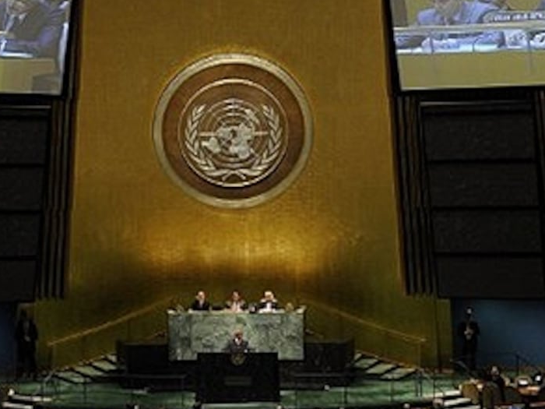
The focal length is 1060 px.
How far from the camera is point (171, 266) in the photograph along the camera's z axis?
24021 mm

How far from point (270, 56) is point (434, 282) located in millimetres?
6296

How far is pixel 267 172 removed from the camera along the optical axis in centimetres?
2423

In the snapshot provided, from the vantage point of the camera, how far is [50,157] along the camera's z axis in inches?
864

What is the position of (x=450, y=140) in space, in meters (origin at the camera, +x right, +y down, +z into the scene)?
(3.53, -1.27, 21.28)

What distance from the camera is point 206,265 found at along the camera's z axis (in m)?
24.2

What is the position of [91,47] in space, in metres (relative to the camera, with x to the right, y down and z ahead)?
(-4.01, -3.49, 23.33)

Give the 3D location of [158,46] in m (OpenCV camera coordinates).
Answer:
(-2.59, -3.59, 23.96)

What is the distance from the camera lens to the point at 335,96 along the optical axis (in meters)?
24.0

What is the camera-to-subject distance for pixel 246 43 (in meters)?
24.2

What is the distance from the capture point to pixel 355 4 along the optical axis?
23732 mm

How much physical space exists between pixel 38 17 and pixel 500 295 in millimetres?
10653

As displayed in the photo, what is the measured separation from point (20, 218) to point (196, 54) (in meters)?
5.81

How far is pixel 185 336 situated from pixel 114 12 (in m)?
7.53

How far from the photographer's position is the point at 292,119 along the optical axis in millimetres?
24193

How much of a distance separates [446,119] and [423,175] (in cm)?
161

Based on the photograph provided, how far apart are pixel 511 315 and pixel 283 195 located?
5.82 meters

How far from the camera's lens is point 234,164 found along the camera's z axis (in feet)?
79.4

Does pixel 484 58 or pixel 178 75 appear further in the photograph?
pixel 178 75
